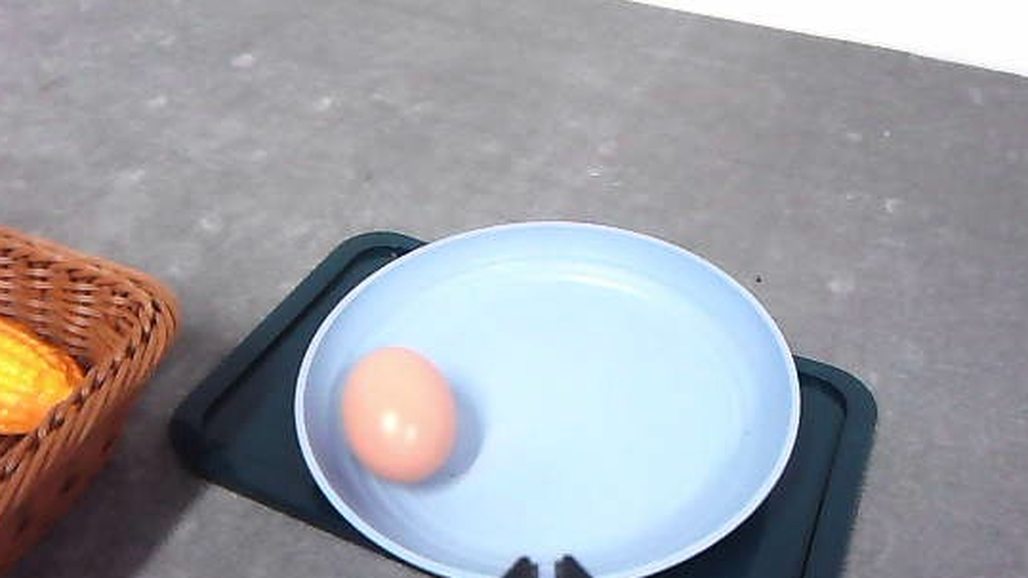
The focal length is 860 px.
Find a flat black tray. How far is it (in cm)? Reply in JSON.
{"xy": [794, 567], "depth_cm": 32.2}
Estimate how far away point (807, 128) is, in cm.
54.9
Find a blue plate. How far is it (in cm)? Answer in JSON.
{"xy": [679, 395], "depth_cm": 36.8}
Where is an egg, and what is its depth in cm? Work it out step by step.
Location: (397, 412)
Endpoints: (399, 348), (399, 481)
Size in pixels = 481 - 348 = 133 px
Actual size ≈ 5.2 cm
Distance = focal length · actual size / size in pixels = 860 · 5.2 / 133 = 33.6 cm
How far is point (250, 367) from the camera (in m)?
0.380
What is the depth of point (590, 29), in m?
0.636
